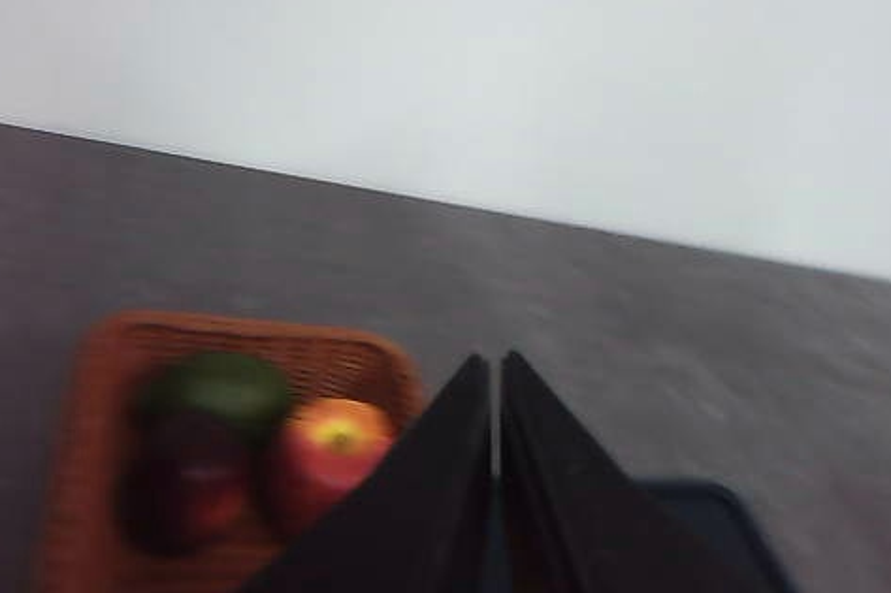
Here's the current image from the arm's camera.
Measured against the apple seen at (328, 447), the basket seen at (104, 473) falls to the left in the image.
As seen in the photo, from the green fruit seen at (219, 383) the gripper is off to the right.
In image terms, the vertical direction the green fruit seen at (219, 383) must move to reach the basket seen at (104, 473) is down.
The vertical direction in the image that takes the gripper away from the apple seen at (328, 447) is up.
